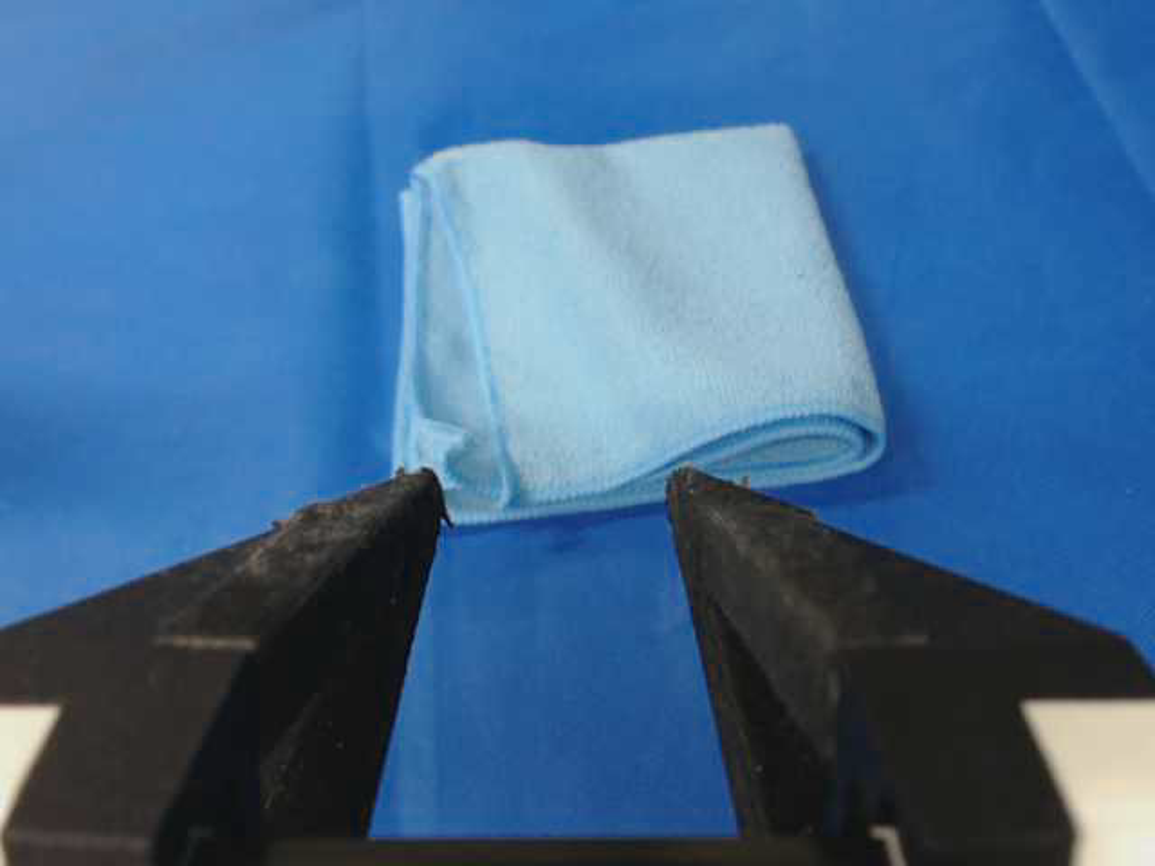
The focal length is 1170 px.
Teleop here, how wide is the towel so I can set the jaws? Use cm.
Roughly 14.6 centimetres
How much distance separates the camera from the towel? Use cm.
Roughly 38.3 centimetres
